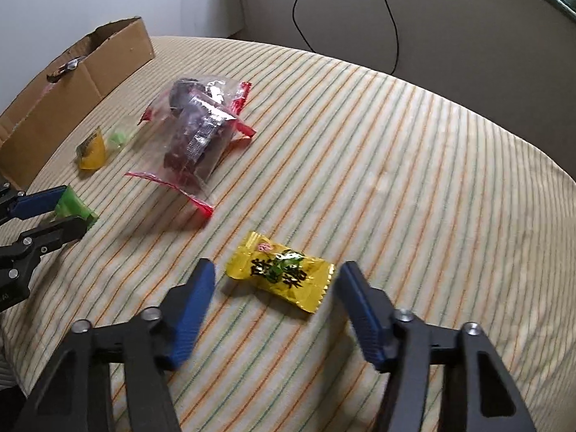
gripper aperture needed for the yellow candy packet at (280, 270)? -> 0.023 metres
